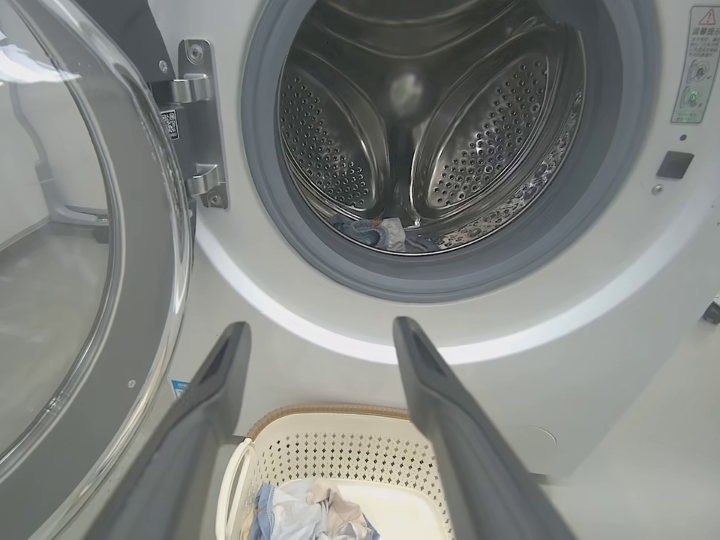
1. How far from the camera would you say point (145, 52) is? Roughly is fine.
The depth is 24 centimetres.
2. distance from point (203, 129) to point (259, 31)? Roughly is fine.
I get 9 centimetres.
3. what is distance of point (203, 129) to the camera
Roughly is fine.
Roughly 32 centimetres.
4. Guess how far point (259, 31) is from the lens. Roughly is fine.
It's 28 centimetres away.
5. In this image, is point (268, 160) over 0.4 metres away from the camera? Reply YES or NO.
NO
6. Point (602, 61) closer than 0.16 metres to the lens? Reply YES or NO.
NO
